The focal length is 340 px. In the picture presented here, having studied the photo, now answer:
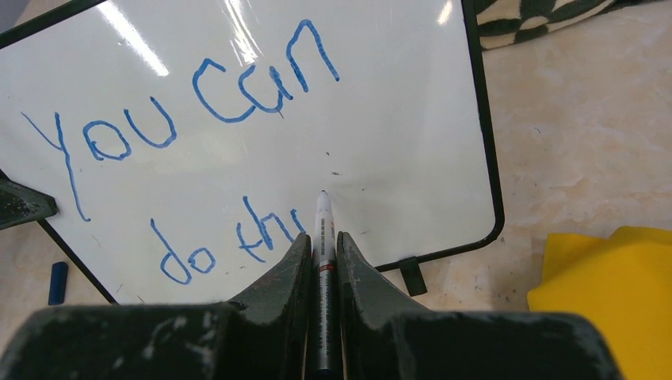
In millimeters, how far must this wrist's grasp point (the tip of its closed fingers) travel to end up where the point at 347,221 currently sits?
75

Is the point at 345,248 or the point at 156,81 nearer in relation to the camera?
the point at 345,248

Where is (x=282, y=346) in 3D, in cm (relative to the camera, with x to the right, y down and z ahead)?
(-0.9, 2.4, 5.4)

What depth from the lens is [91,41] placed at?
0.178 meters

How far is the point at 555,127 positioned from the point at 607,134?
3.7cm

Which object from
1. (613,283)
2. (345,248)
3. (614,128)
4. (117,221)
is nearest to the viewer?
(345,248)

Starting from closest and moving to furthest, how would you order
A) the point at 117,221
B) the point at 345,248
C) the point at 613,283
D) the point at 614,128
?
the point at 345,248
the point at 613,283
the point at 117,221
the point at 614,128

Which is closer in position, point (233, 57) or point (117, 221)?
point (233, 57)

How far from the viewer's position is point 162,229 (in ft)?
0.776

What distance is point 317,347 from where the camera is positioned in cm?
8.2

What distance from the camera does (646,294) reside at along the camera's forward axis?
0.167 metres

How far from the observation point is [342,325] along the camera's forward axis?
0.089 m

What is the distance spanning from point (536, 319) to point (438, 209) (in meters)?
0.186

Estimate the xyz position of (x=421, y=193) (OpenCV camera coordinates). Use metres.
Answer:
(0.052, 0.001, 0.210)

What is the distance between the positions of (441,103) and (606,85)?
7.81 inches

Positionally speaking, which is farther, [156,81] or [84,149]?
[84,149]

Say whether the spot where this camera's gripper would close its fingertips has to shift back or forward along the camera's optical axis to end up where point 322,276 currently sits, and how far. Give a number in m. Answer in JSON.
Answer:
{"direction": "back", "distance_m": 0.041}

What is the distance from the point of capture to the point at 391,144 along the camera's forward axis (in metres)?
0.197

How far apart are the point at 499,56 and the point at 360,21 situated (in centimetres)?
21.0

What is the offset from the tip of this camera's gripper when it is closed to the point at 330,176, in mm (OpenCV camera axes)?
(0, -30, 60)

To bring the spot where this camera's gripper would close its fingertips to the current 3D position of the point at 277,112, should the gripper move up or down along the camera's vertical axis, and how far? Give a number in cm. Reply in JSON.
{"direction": "up", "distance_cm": 6.6}

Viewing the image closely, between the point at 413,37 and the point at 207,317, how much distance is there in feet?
0.565

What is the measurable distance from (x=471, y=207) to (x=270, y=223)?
12.9 centimetres

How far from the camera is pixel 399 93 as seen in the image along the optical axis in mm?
184

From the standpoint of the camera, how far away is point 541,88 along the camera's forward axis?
0.295 m

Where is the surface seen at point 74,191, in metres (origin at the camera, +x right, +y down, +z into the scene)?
(-0.175, 0.000, 0.226)

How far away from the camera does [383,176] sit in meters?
0.206
